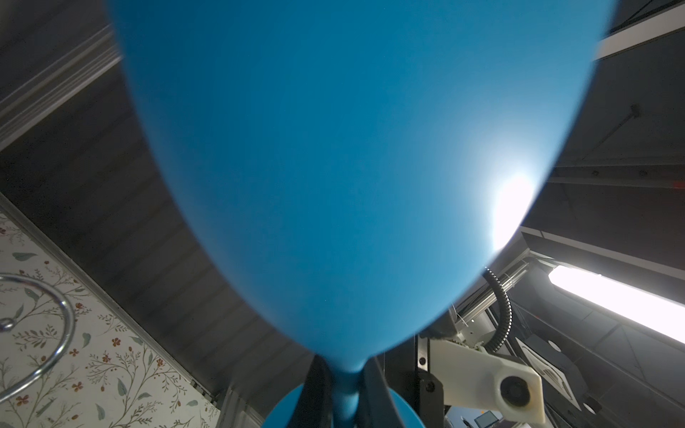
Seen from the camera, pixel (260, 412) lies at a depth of 60 millimeters.
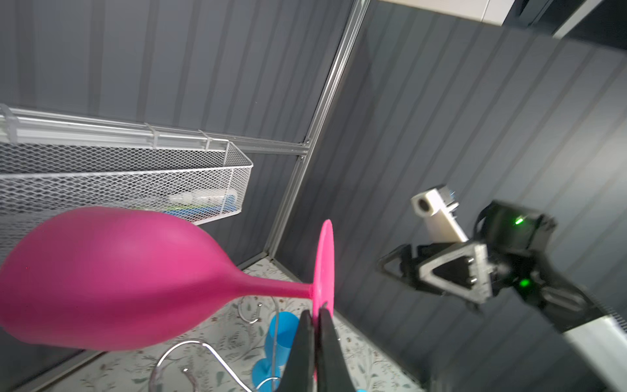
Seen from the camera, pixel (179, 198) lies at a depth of 398 millimeters.
